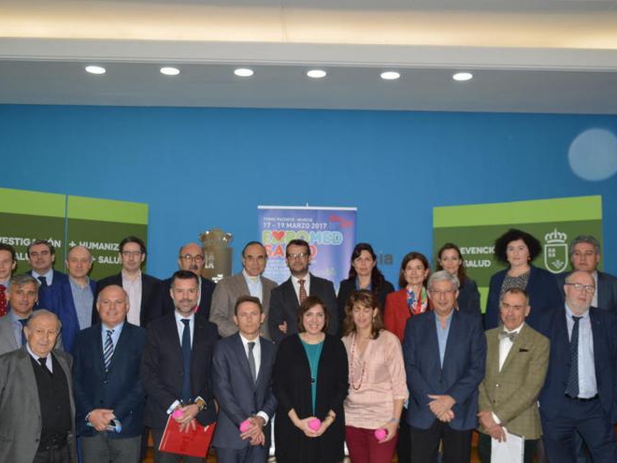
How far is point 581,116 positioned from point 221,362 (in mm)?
6048

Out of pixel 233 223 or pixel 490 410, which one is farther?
pixel 233 223

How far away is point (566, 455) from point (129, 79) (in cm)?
526

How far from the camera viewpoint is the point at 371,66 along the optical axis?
6241 mm

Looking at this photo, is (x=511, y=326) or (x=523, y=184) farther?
(x=523, y=184)

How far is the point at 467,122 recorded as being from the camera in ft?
26.3

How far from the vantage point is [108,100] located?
7713mm

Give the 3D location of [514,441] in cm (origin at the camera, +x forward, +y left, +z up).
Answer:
(392, -122, -124)

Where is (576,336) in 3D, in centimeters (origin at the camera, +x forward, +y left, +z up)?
(399, -162, -63)

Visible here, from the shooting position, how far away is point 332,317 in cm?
494

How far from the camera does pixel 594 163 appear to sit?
26.2 feet

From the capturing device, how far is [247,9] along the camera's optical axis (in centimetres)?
593

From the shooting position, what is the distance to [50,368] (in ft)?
12.1

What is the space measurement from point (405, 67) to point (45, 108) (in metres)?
4.37

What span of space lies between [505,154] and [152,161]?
4.21 metres

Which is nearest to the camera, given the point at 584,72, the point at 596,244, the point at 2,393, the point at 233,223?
the point at 2,393

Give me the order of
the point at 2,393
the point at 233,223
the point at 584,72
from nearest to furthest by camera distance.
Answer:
the point at 2,393 → the point at 584,72 → the point at 233,223

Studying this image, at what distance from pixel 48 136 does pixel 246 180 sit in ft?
7.80

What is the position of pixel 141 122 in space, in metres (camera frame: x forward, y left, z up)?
(8.02, 1.97, 1.30)

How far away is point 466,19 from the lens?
604 cm

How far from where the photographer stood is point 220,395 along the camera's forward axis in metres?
3.83

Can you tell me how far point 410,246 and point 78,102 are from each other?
13.8 ft

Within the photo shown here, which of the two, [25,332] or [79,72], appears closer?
[25,332]
